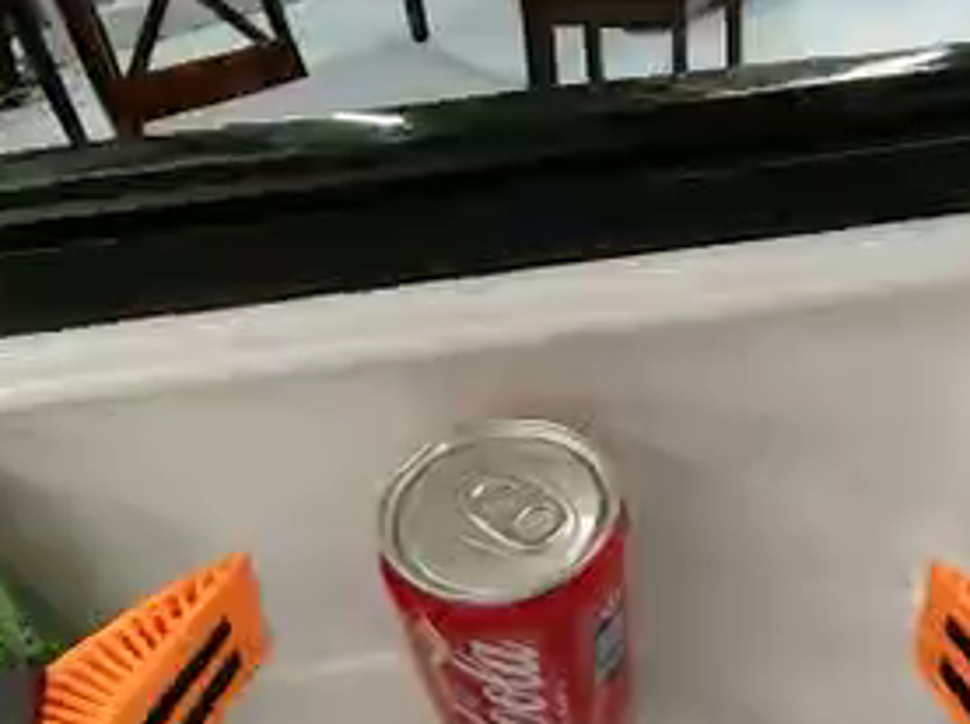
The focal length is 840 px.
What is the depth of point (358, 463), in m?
0.216
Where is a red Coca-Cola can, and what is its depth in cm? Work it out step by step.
Position in the image: (502, 522)
Edge pixels: (406, 616), (626, 607)
Size in pixels = sqrt((626 - 406)^2 + (616 - 607)^2) = 220 px
True size ≈ 4.8 cm
Depth = focal length * true size / size in pixels = 840 * 4.8 / 220 = 18.3 cm
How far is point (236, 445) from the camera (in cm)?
21.0
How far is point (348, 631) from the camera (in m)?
0.255
